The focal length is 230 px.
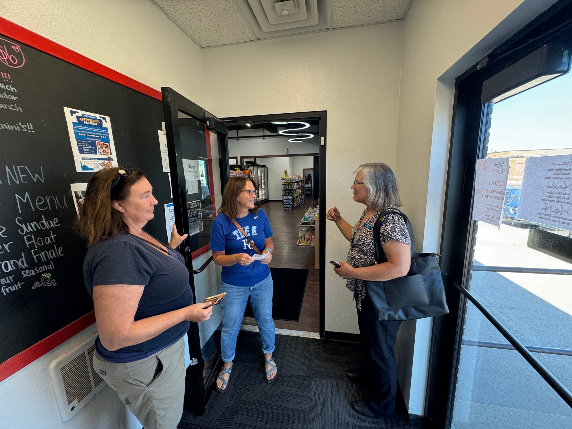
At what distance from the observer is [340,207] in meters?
2.13

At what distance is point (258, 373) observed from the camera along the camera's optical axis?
6.51 ft

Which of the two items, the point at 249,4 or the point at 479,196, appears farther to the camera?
the point at 249,4

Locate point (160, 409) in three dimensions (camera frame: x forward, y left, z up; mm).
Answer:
(1053, 582, -904)

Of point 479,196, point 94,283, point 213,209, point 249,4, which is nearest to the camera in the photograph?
point 94,283

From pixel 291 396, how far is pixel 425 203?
1728 millimetres

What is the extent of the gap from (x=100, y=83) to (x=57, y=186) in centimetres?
61

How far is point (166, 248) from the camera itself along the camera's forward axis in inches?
43.7

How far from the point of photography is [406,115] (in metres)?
1.70

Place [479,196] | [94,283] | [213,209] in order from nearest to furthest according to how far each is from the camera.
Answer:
[94,283]
[479,196]
[213,209]

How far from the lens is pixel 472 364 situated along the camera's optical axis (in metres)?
1.35

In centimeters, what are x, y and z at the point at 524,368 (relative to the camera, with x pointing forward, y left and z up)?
(101, -105, -68)

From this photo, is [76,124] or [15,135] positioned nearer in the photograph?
[15,135]

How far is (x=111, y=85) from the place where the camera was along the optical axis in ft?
4.16

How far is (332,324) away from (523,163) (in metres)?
2.05

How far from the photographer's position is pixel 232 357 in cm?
191

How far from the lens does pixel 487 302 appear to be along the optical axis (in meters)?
1.13

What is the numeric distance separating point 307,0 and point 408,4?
28.2 inches

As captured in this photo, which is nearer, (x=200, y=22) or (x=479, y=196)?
(x=479, y=196)

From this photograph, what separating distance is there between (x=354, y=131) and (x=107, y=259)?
76.3 inches

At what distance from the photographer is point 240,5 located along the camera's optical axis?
61.5 inches

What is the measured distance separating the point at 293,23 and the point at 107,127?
1.53m

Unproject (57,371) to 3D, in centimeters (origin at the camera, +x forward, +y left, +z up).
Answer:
(101, 102, -70)
